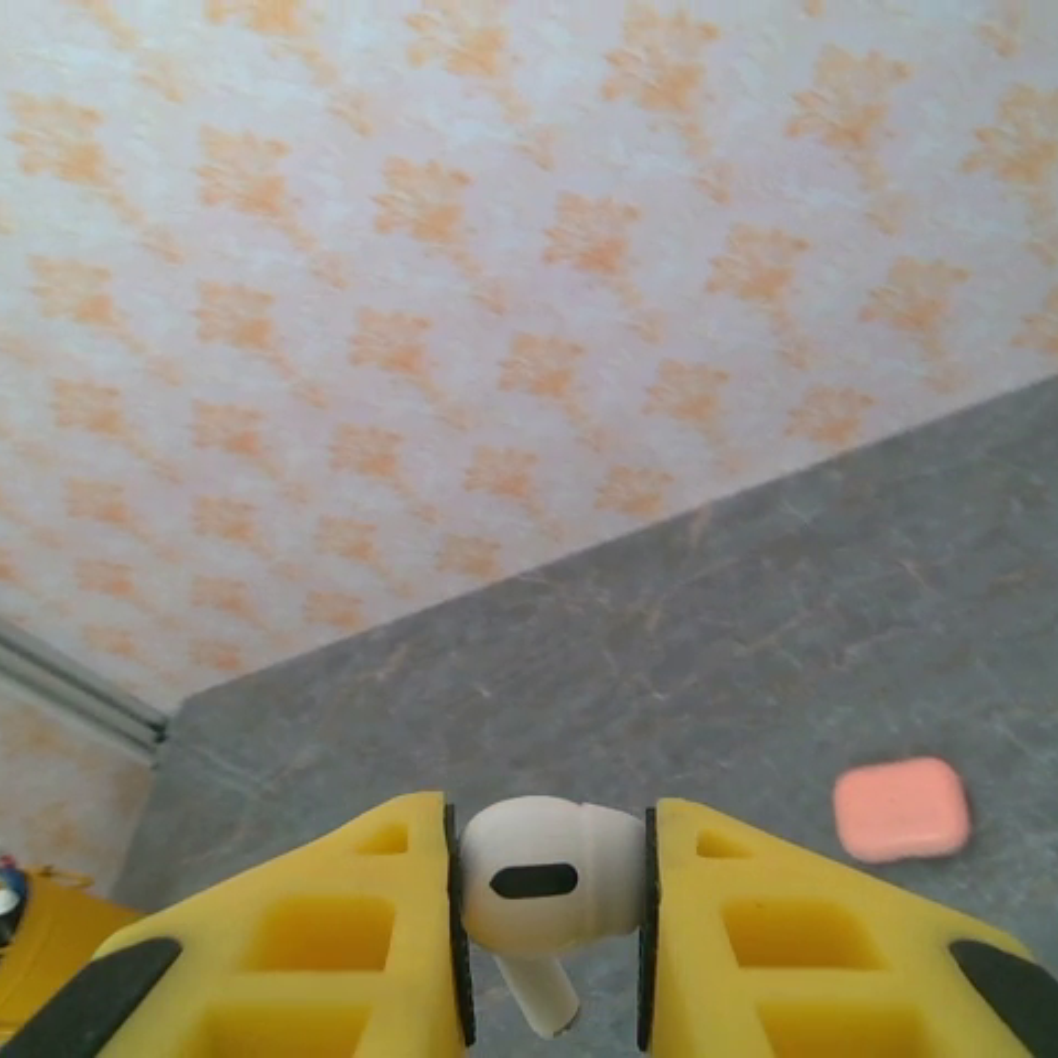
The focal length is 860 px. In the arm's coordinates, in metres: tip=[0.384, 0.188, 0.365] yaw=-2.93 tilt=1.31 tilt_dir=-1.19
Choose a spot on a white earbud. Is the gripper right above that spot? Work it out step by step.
White earbud: pixel (536, 871)
Where the gripper would land: (565, 845)
Gap right in the image ≈ 0.003 m
Gap up in the image ≈ -0.007 m
Image right, in the arm's axes = (cos(yaw), sin(yaw)) = (cos(-2.93), sin(-2.93)) = (-0.978, -0.210)
Image up, in the arm's axes = (-sin(yaw), cos(yaw)) = (0.210, -0.978)
Move = gap right × image right + gap up × image up = 0.003 × (-0.978, -0.210) + (-0.007) × (0.210, -0.978) = (-0.004, 0.006) m
Target = tip + move = (0.384, 0.188) + (-0.004, 0.006) = (0.380, 0.194) m
Length of the move = √((-0.004)² + 0.006²) = 0.007 m
Lined up (within 0.02 m)? 0.007 < 0.02, so yes
